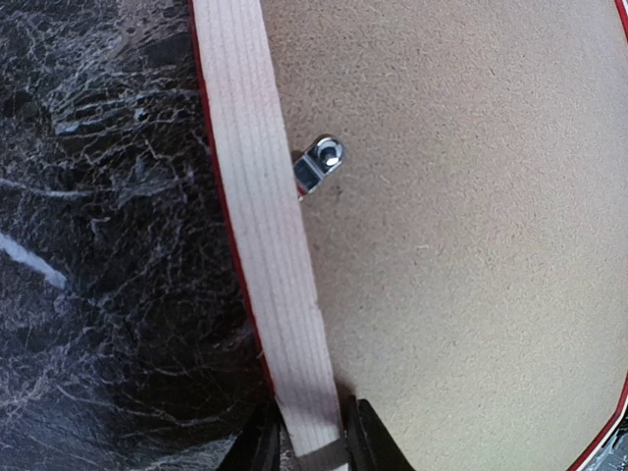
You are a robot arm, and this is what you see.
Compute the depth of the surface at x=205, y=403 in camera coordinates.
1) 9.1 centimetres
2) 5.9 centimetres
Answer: 1
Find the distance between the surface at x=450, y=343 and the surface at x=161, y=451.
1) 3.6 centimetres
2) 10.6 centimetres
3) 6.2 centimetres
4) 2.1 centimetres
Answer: 2
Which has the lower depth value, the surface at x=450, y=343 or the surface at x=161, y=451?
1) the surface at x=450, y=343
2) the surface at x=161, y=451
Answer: 2
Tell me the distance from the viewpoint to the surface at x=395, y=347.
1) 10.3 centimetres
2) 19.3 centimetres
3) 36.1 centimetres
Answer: 1
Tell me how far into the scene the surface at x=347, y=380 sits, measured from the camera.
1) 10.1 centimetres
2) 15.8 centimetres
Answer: 1
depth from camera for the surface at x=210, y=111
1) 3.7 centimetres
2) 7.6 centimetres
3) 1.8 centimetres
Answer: 2
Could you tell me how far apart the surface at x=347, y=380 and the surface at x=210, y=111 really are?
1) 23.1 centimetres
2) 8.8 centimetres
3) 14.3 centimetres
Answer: 2
